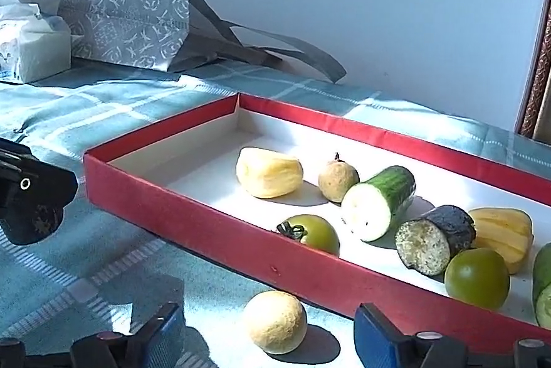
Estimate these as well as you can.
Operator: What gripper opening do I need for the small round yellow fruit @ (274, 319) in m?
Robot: 0.028
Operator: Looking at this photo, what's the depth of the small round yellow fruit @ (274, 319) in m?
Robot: 0.191
